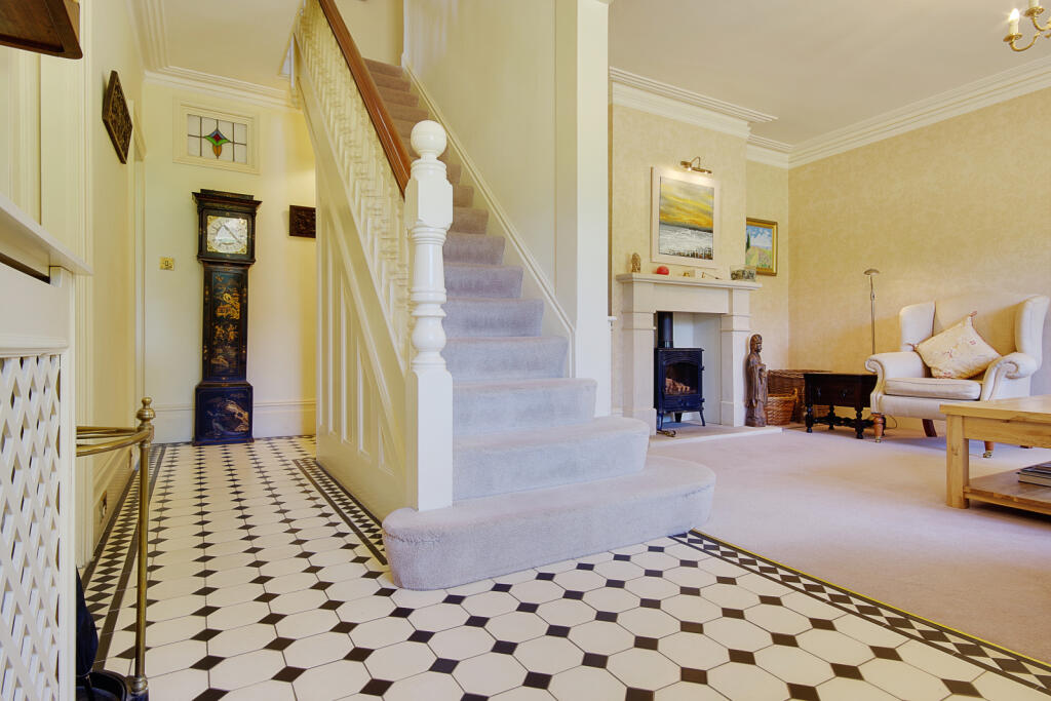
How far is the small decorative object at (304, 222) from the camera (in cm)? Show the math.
Endpoints: (302, 205), (302, 238)
Physical size: about 27.6 cm
Size in the image = 238 - 205 = 33 px
Focal length: about 550 px
Depth = focal length * physical size / size in the image = 550 * 27.6 / 33 = 460.0 cm
